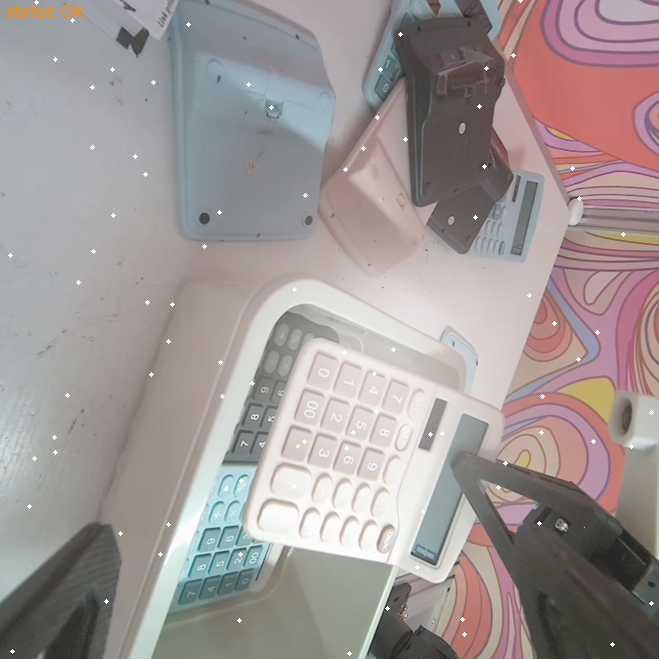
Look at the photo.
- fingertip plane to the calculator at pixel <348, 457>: 11 centimetres
